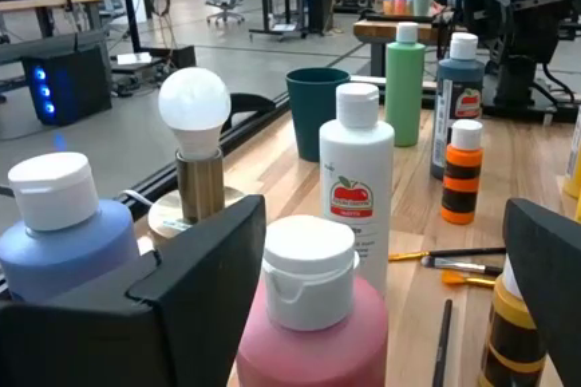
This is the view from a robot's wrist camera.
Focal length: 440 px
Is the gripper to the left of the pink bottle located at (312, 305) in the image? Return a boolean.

False

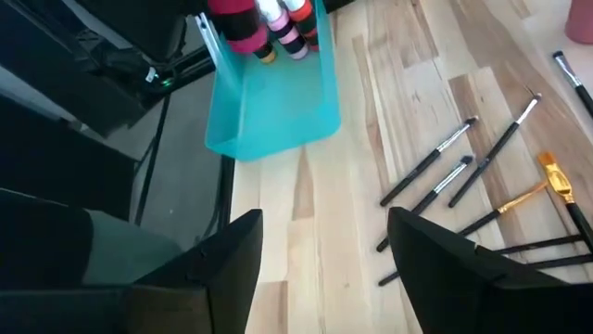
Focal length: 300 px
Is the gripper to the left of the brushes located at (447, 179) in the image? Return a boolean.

True

